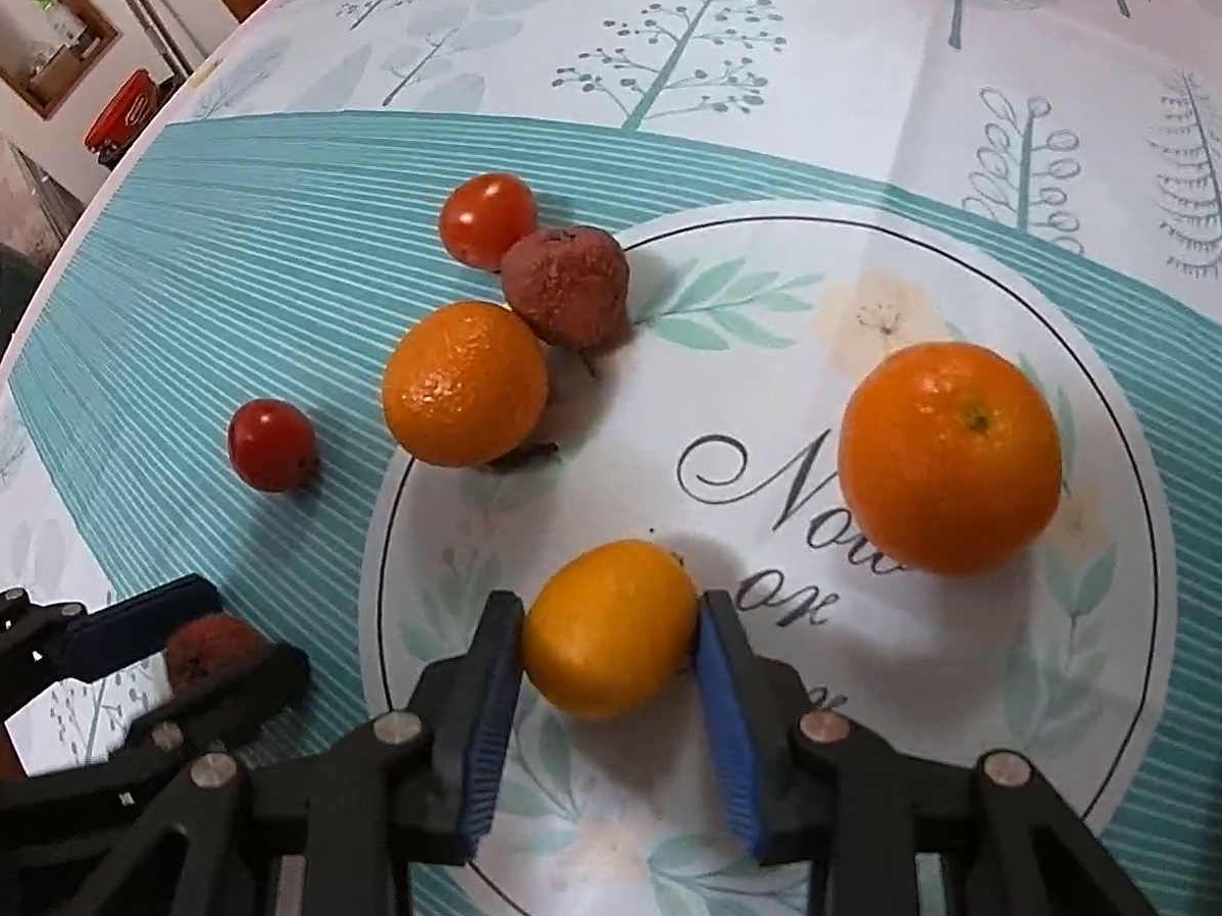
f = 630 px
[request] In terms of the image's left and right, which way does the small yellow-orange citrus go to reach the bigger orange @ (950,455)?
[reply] right
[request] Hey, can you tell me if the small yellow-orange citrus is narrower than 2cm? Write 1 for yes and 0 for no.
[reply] 0
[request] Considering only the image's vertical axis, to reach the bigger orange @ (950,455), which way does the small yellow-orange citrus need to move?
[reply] up
